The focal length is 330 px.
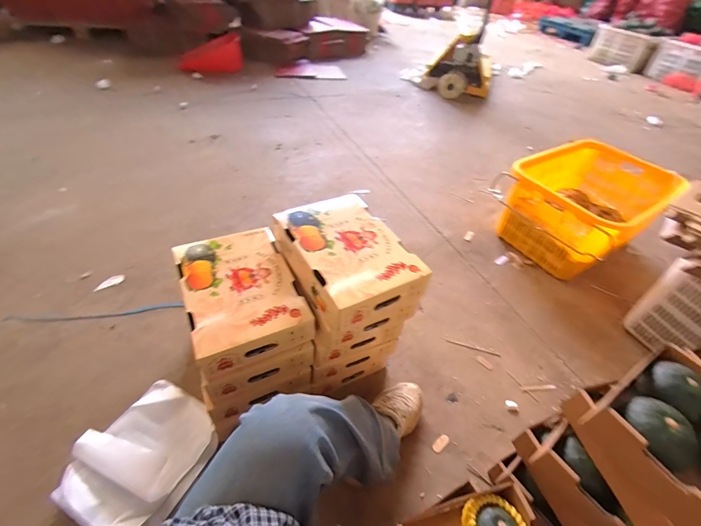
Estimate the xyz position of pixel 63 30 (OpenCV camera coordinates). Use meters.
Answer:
(-1.533, -1.245, 1.778)

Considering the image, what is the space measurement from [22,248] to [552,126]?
2689mm

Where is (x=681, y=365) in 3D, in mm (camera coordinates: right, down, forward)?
(507, 156, 509)

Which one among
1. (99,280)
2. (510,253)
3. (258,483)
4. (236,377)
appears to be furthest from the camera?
(510,253)

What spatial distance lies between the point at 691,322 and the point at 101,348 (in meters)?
1.510

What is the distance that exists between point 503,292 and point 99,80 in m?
2.189

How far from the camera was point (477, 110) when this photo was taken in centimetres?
223.7

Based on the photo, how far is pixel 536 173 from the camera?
1.257 m

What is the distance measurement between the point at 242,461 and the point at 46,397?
64.9cm

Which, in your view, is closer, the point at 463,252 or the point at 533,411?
the point at 533,411

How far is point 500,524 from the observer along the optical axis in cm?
51.9

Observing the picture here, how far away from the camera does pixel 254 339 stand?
615 mm

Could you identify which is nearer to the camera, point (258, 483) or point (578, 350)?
point (258, 483)

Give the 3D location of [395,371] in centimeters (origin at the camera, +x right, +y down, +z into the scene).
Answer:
(12.1, 29.2, 89.4)

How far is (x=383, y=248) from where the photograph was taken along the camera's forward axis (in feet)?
2.343

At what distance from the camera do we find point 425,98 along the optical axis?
2.239m

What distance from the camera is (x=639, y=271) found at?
1.253 m

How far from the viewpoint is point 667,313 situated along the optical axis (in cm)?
91.7

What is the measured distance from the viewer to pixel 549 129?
2155 millimetres

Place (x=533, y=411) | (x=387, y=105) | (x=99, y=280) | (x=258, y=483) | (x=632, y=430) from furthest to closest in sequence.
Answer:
(x=387, y=105) → (x=99, y=280) → (x=533, y=411) → (x=632, y=430) → (x=258, y=483)

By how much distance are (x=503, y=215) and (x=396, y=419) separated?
3.039 feet

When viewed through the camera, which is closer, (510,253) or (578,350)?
(578,350)

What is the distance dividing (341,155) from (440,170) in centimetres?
50.2
